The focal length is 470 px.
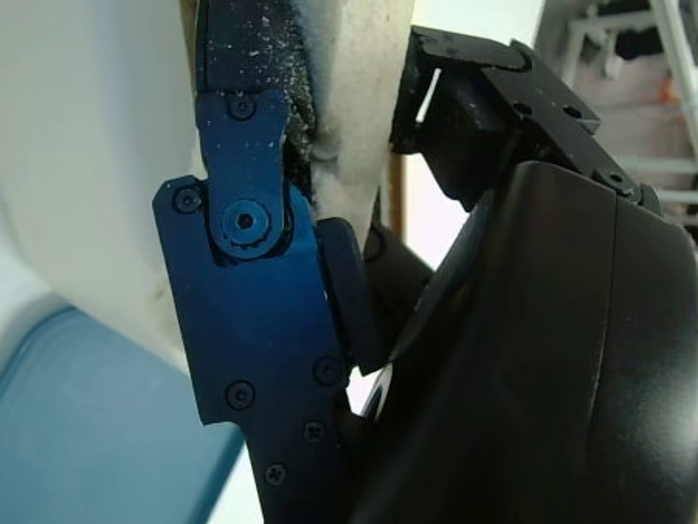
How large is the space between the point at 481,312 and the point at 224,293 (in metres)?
0.038

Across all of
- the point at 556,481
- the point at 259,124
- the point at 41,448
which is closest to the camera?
the point at 556,481

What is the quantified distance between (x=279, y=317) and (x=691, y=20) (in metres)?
1.443

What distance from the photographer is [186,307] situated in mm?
71

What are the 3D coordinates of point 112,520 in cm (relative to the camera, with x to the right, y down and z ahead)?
(-15.4, 16.9, 30.8)

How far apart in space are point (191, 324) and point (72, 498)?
294 millimetres

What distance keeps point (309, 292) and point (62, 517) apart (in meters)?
0.311

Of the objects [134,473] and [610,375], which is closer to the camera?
[610,375]

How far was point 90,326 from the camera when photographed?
0.276 metres

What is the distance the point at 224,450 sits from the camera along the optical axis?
359 mm

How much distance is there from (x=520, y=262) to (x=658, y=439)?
0.027 metres

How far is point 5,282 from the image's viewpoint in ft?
0.824

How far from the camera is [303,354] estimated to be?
0.230 ft

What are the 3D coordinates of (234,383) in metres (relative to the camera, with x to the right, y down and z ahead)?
(-0.017, 0.018, 0.070)

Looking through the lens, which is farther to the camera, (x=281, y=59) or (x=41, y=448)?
(x=41, y=448)

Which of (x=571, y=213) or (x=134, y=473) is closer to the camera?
(x=571, y=213)

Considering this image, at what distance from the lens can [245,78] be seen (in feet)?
0.241

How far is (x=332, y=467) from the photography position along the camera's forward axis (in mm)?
68

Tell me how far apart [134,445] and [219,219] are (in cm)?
29.5

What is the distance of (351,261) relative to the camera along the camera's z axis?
0.074 m

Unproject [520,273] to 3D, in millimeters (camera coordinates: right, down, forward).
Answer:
(23, 2, 62)

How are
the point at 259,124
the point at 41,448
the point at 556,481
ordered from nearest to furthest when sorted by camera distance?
1. the point at 556,481
2. the point at 259,124
3. the point at 41,448

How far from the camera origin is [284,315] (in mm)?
71
